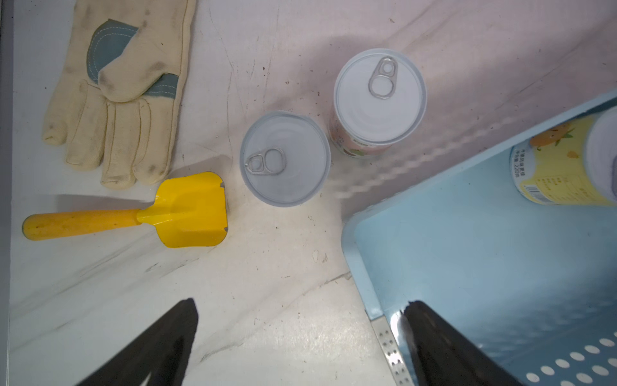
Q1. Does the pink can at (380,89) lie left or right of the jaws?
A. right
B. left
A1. A. right

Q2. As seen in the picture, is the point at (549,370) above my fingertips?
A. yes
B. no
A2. B. no

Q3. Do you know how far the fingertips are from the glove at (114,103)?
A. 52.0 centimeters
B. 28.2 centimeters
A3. B. 28.2 centimeters

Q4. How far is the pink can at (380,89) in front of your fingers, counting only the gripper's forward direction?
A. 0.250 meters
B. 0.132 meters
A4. B. 0.132 meters

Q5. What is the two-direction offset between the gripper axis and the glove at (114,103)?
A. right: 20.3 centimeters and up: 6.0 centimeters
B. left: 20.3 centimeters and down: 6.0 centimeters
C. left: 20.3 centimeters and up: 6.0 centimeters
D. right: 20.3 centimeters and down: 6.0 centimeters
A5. C. left: 20.3 centimeters and up: 6.0 centimeters

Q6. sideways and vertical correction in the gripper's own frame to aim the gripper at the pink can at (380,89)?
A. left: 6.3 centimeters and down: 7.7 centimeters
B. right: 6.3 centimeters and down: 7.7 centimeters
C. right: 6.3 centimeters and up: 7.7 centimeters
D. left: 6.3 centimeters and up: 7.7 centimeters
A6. C. right: 6.3 centimeters and up: 7.7 centimeters

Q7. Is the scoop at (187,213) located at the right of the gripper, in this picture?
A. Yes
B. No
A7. B. No

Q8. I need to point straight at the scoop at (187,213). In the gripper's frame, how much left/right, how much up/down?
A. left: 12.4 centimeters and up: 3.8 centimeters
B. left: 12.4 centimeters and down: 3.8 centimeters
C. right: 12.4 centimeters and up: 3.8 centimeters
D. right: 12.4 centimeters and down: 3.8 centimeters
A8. B. left: 12.4 centimeters and down: 3.8 centimeters

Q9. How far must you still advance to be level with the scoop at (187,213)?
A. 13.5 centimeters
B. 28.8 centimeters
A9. A. 13.5 centimeters

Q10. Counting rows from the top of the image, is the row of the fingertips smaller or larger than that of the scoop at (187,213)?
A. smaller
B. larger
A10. B. larger

